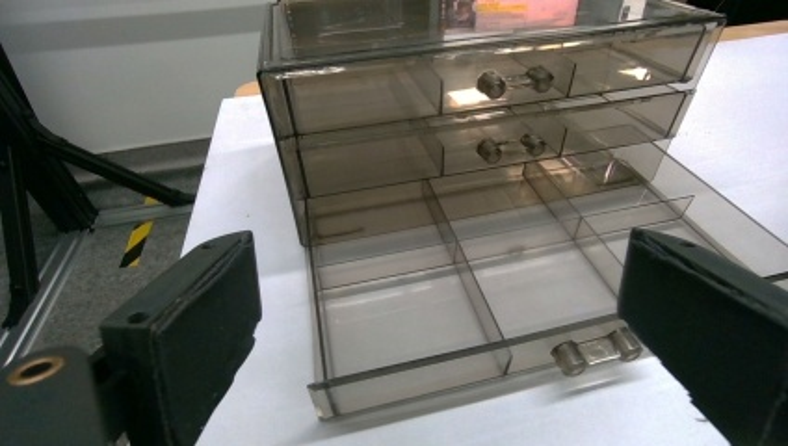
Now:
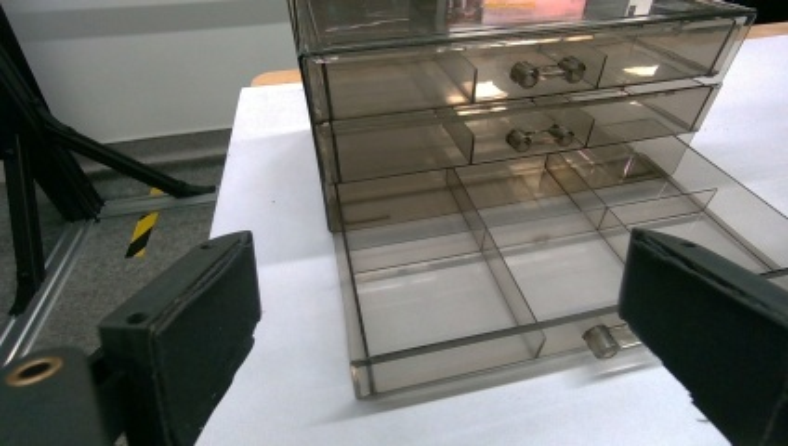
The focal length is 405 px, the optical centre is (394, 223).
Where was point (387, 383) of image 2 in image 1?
[351, 404]
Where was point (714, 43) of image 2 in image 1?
[687, 49]
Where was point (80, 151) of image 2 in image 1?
[74, 162]
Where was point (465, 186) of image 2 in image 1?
[438, 198]
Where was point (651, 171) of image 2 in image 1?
[630, 178]
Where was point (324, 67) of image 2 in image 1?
[285, 83]
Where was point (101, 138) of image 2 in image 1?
[94, 148]
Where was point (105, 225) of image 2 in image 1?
[99, 235]
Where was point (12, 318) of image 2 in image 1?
[5, 331]
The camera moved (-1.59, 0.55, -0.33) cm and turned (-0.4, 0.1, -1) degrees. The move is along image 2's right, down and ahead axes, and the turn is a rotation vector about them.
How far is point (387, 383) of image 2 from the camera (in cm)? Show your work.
Same point in image 1: (351, 404)
Lens distortion: small
Corrected for the turn = (351, 404) rotated by (0.4, -0.1, 1) degrees = (347, 400)
Disparity in x = 347 − 387 = -40 px
Pixels from centre = 347 − 394 = -47 px
Depth = (focal length × move right − pixels from centre × move ahead) / disparity = (405 × (-1.59) − (-47) × (-0.33)) / (-40) = (-643.95 − 15.51) / (-40) = -659.46 / (-40) = 16.5 cm
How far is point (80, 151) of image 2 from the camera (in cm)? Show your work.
Same point in image 1: (74, 162)
Lens distortion: small
Corrected for the turn = (74, 162) rotated by (0.4, -0.1, 1) degrees = (74, 153)
Disparity in x = 74 − 80 = -6 px, too small to triangulate
Depth ≈ 105.9 cm
